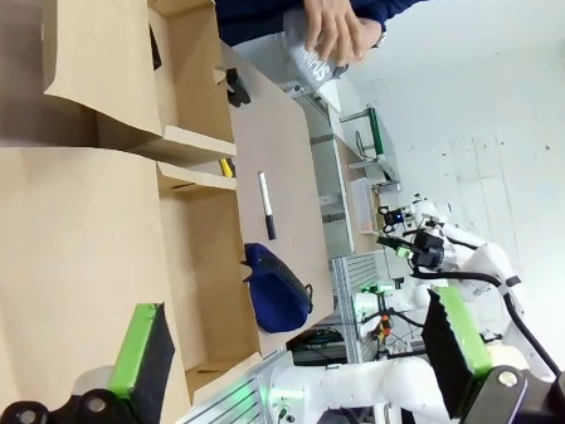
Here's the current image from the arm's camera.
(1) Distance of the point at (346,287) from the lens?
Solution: 229.5 centimeters, roughly.
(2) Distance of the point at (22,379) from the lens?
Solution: 25.6 centimeters, roughly.
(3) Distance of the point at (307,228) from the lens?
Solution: 114.3 centimeters, roughly.
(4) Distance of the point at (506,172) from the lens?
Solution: 318.7 centimeters, roughly.
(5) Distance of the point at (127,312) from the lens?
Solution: 35.9 centimeters, roughly.
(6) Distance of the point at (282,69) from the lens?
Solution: 164.1 centimeters, roughly.
